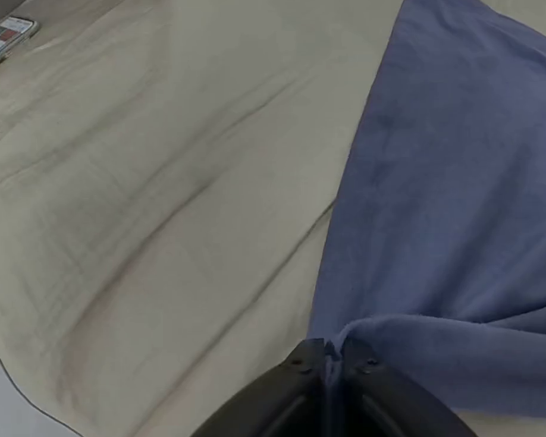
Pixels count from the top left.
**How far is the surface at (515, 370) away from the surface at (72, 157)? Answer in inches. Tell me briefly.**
About 10.2 inches.

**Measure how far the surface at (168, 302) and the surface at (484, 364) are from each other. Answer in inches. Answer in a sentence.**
My estimate is 5.5 inches.

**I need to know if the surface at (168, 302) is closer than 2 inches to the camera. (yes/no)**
no

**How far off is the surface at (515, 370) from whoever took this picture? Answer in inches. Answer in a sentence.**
That's 4.7 inches.

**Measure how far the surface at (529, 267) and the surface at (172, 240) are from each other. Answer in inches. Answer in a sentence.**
It comes to 7.4 inches.

